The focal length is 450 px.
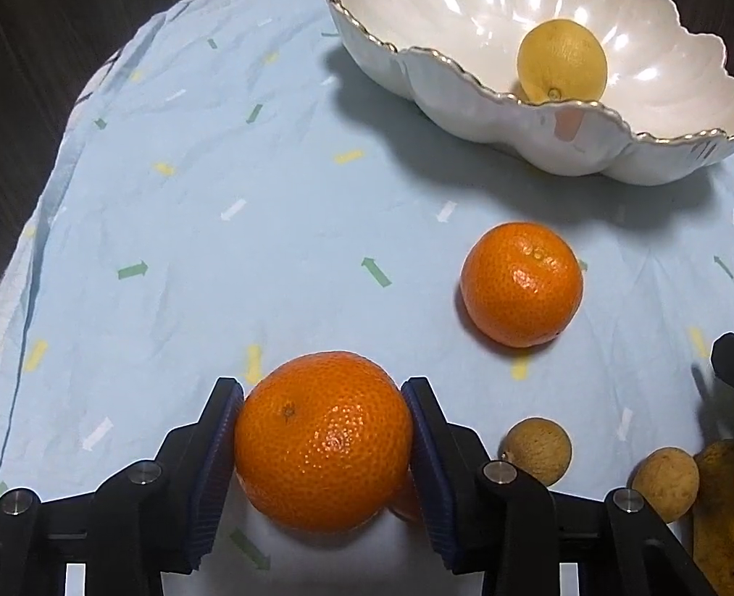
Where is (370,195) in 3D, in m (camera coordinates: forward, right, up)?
(0.195, 0.002, 0.046)

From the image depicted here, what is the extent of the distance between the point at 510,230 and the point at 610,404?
0.075m

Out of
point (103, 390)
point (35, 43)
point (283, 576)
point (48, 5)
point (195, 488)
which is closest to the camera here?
point (195, 488)

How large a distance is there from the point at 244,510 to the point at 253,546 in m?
0.012

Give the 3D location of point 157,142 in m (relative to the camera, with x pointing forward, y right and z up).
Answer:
(0.209, -0.111, 0.083)

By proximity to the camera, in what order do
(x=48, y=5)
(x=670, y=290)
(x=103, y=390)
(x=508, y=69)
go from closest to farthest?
1. (x=103, y=390)
2. (x=670, y=290)
3. (x=508, y=69)
4. (x=48, y=5)

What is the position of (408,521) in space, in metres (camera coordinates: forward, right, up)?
(0.123, 0.014, -0.068)

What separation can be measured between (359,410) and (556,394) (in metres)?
0.088

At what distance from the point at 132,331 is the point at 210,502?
0.100 meters

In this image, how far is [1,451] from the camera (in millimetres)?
119

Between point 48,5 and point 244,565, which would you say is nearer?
point 244,565

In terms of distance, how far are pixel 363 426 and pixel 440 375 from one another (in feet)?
0.207

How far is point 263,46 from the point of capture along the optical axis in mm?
268

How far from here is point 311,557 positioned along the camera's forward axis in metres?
0.118

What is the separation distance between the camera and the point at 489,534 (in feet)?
0.215

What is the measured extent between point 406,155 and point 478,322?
3.95 inches

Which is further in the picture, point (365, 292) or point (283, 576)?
point (365, 292)

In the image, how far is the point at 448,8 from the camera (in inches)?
11.10

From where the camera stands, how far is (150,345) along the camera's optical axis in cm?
15.1

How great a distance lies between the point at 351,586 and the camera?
0.113 meters

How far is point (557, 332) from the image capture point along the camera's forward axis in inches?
5.74

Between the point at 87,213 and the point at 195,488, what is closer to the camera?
the point at 195,488

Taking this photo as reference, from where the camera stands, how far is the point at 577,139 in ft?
0.490
